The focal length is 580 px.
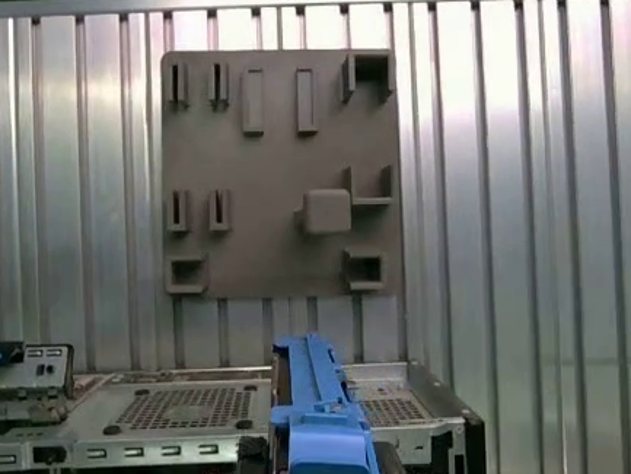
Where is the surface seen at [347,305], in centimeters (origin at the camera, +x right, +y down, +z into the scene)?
(2.8, 6.1, 51.7)

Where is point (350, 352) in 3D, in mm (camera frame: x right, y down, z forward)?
(30, 101, 513)

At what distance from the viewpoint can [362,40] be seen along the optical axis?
0.517 m

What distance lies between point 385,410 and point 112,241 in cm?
27.3

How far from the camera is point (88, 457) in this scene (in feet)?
1.094

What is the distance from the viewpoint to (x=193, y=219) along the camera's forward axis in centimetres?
49.4

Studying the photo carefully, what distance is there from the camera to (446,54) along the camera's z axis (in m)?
0.523

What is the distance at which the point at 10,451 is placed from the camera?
0.330 meters

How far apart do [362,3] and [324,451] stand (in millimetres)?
471

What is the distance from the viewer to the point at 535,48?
0.528 meters

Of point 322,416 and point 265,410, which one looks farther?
point 265,410

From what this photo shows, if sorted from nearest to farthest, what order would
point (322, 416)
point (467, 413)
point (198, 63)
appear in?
point (322, 416)
point (467, 413)
point (198, 63)

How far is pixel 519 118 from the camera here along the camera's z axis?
0.528 metres

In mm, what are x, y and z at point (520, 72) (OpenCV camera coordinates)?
(186, -149, 528)

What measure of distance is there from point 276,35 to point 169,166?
0.151 metres

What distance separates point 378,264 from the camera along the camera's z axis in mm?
478

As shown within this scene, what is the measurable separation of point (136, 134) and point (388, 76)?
225mm

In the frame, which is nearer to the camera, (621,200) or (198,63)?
(198,63)

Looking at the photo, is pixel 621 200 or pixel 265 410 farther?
pixel 621 200

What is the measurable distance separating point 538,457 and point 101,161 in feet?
1.554

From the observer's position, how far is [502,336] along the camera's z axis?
52.9 centimetres

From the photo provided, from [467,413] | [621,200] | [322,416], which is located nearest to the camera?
[322,416]

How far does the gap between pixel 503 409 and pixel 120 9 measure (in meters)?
0.496
